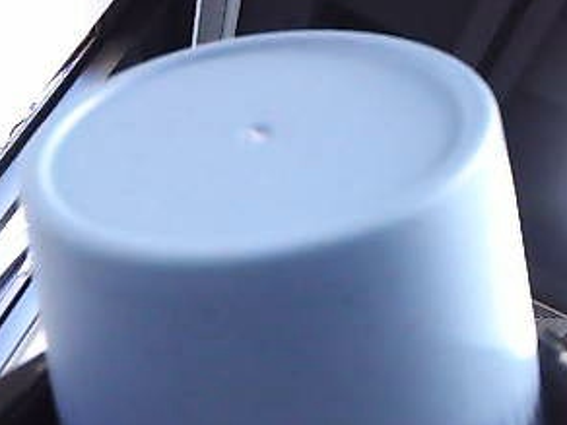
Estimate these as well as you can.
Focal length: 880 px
(1) What's the straight distance from the pale blue cup located at (270, 245) over to the spot at pixel (247, 228)?
Solution: 4 mm
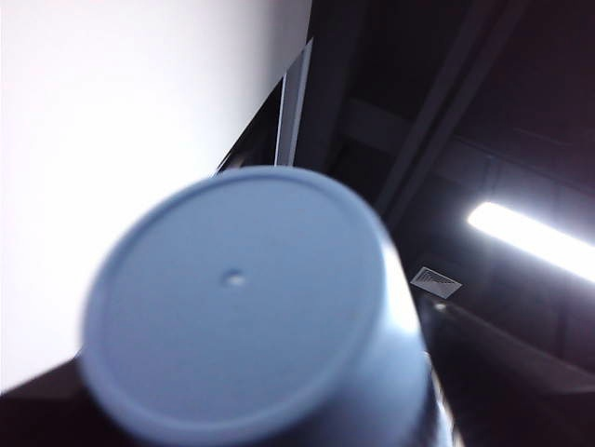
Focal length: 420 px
(2) What's the straight distance from the spot at pixel (405, 396) over to the spot at pixel (471, 345)?
[A] 120 mm [B] 75 mm [C] 30 mm [D] 47 mm
Solution: [C]
